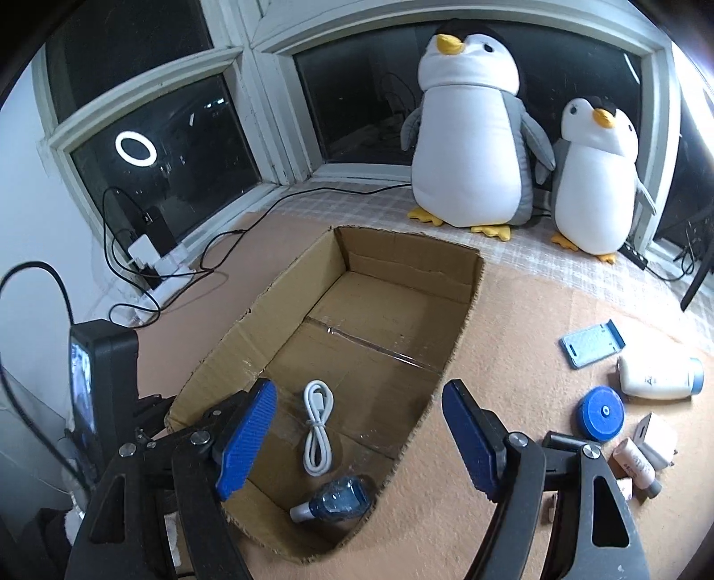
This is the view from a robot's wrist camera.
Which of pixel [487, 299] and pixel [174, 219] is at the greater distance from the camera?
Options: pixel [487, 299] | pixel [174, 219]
pixel [174, 219]

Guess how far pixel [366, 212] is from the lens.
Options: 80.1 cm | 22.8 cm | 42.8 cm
42.8 cm

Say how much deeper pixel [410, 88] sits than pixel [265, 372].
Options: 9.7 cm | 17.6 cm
9.7 cm

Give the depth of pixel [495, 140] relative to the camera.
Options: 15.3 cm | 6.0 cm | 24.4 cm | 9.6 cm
24.4 cm

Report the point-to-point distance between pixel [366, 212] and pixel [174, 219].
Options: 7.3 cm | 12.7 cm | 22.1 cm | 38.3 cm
38.3 cm

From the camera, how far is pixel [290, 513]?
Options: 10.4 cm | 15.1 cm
15.1 cm

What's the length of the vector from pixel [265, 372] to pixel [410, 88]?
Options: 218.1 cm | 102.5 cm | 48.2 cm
48.2 cm

